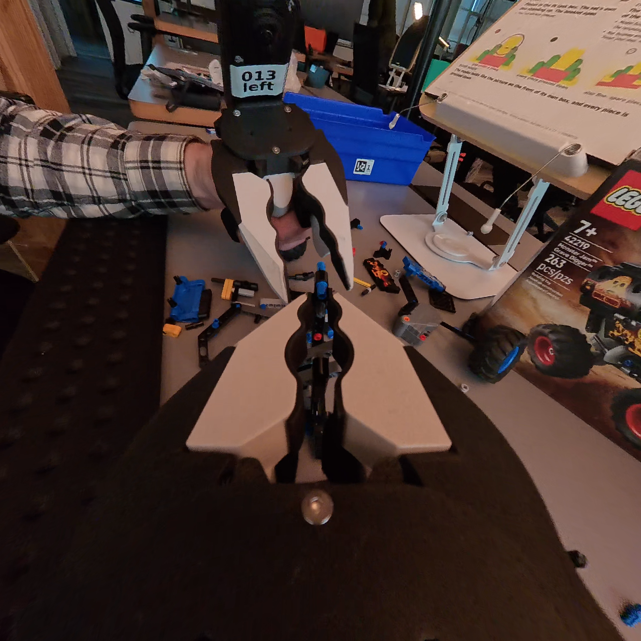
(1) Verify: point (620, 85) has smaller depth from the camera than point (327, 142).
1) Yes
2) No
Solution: 2)
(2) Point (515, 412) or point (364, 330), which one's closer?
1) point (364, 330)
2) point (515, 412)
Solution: 1)
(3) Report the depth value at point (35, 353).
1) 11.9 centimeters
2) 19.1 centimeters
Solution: 2)
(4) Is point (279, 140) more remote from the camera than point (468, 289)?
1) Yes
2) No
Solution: 2)
